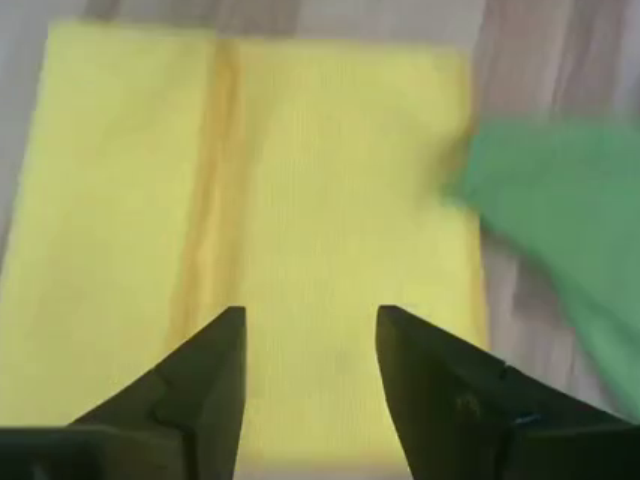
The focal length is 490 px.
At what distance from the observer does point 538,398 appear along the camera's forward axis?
6.8 centimetres

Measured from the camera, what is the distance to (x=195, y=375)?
69mm

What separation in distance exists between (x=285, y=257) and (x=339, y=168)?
50 mm

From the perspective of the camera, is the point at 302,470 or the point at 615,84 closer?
the point at 302,470

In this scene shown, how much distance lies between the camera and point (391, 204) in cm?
23.5

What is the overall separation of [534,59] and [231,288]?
192mm

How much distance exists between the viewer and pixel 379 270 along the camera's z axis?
228mm

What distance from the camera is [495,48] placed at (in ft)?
0.849

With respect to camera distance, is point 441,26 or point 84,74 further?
point 441,26

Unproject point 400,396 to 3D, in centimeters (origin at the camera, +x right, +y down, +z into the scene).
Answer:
(1.5, 2.9, 9.3)

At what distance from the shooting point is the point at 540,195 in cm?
23.6

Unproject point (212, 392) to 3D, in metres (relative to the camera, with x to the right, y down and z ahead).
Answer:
(-0.015, 0.021, 0.066)

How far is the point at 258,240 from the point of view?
0.222 m

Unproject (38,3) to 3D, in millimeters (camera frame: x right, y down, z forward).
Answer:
(-140, -118, 226)

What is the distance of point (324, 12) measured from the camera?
248 mm

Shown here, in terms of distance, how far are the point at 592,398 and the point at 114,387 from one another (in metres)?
0.213

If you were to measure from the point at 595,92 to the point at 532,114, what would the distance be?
3.7 cm

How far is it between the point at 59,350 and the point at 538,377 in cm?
21.4

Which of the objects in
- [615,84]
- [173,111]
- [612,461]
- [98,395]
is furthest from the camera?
[615,84]

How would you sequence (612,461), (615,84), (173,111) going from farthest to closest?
1. (615,84)
2. (173,111)
3. (612,461)

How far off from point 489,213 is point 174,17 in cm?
18.0

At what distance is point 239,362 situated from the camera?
84 millimetres

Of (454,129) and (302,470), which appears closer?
(302,470)
